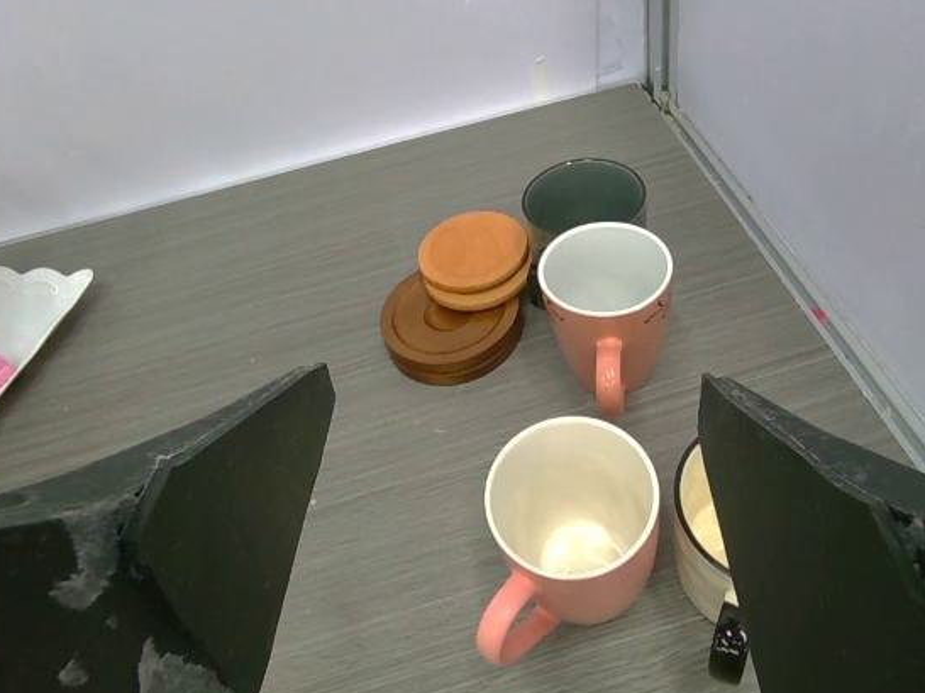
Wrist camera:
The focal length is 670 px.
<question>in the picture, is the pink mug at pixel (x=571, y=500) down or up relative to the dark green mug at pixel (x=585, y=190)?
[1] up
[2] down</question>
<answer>2</answer>
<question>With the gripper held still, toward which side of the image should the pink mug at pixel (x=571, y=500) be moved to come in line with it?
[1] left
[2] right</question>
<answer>1</answer>
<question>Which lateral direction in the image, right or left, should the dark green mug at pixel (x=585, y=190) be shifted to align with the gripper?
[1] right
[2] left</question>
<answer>2</answer>
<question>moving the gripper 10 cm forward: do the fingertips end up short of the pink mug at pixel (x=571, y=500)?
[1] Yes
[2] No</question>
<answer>2</answer>
